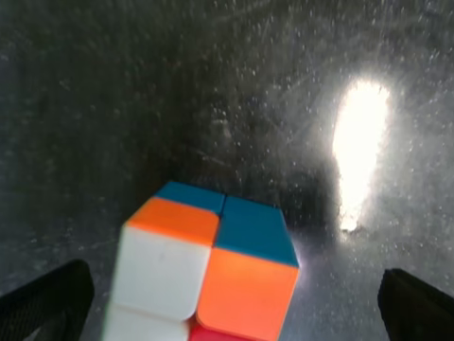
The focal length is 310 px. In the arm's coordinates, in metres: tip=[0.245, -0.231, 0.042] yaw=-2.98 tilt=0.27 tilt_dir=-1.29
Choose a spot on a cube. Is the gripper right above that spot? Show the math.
Cube: at (208, 270)
Where the gripper would land: (240, 268)
Offset right in the image ≈ -0.009 m
Offset up in the image ≈ 0.009 m
Image right, in the arm's axes = (cos(yaw), sin(yaw)) = (cos(-2.98), sin(-2.98)) = (-0.987, -0.161)
Image up, in the arm's axes = (-sin(yaw), cos(yaw)) = (0.161, -0.987)
Move = offset right × image right + offset up × image up = -0.009 × (-0.987, -0.161) + 0.009 × (0.161, -0.987) = (0.010, -0.007) m
Target = tip + move = (0.245, -0.231) + (0.010, -0.007) = (0.255, -0.238) m
Distance to move = √(0.010² + (-0.007)²) = 0.012 m
Lined up (within 0.02 m)? 0.012 < 0.02, so yes
